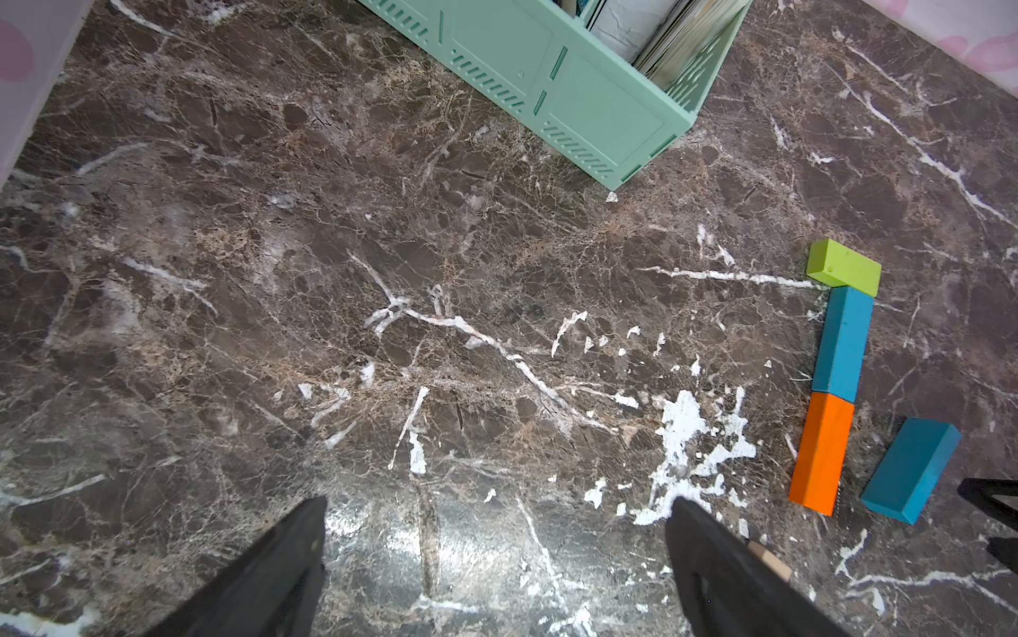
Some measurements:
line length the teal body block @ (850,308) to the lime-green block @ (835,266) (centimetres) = 3.6
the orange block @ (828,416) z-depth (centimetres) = 29.4
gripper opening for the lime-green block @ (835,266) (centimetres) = 3.3
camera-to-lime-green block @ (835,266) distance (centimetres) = 30.7
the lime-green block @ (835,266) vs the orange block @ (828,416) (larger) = orange block
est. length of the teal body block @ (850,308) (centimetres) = 8.9
